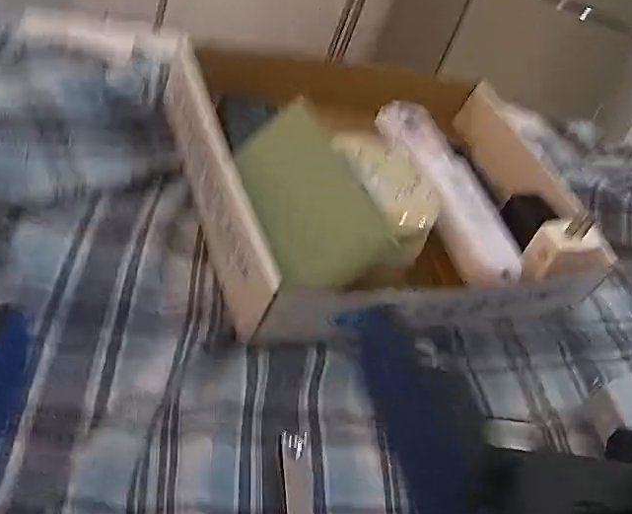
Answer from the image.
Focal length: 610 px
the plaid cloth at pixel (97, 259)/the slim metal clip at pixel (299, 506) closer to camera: the slim metal clip
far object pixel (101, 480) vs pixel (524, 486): pixel (101, 480)
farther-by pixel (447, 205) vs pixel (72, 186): 5 cm
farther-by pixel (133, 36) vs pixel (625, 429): 13 cm
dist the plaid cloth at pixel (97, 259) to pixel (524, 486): 22 cm
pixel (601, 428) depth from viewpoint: 29 cm
